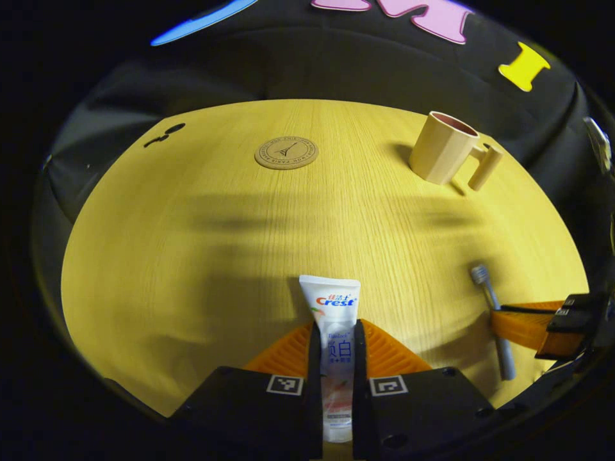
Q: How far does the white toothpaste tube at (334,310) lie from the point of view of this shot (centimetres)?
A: I'd estimate 12.7 cm.
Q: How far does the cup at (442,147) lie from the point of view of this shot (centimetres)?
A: I'd estimate 20.3 cm.
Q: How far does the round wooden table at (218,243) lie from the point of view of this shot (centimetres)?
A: I'd estimate 18.7 cm.
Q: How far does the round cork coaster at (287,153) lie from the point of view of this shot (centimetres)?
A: I'd estimate 27.2 cm.
